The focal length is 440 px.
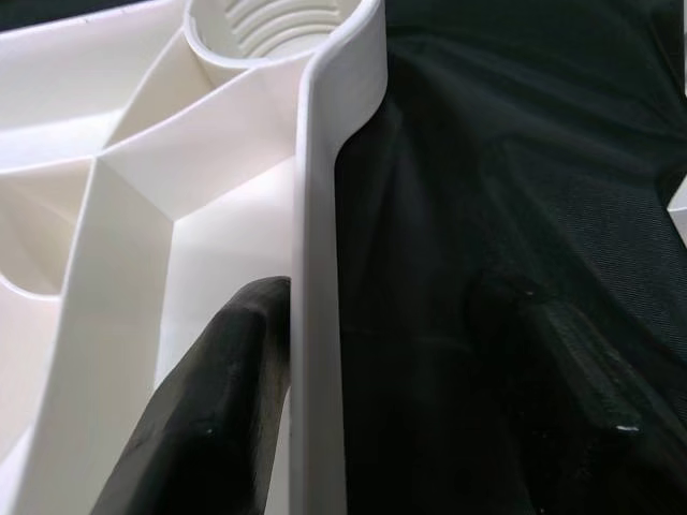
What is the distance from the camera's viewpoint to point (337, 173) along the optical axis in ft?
0.42

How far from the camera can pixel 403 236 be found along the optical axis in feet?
0.37

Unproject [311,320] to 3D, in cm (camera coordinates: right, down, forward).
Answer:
(-0.6, 1.1, 7.7)

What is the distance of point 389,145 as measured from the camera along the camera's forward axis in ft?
0.41

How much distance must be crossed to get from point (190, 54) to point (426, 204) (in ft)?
0.27

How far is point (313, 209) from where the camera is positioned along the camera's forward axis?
88 millimetres

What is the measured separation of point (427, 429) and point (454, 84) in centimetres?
9.7

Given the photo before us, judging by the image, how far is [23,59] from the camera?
0.14 metres

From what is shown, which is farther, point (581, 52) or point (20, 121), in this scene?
point (20, 121)

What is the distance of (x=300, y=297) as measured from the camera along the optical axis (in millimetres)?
74

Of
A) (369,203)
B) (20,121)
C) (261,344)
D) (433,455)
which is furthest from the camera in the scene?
(20,121)

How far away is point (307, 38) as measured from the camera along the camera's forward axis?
14.5cm

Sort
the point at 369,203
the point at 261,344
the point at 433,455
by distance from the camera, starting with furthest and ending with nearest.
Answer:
the point at 369,203 → the point at 433,455 → the point at 261,344

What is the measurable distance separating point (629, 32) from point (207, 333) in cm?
14.4

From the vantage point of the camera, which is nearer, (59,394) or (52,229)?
(59,394)

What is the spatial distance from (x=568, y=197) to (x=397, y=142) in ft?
0.16

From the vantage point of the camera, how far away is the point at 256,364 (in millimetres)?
66

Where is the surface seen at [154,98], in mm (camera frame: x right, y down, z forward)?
(-58, -48, 132)

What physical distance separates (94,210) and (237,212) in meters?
0.04

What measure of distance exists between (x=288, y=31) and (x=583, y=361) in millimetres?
133

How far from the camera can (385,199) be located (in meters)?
0.12

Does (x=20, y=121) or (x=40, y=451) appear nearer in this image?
(x=40, y=451)

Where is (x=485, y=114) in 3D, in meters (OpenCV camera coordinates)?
(0.039, -0.040, 0.125)
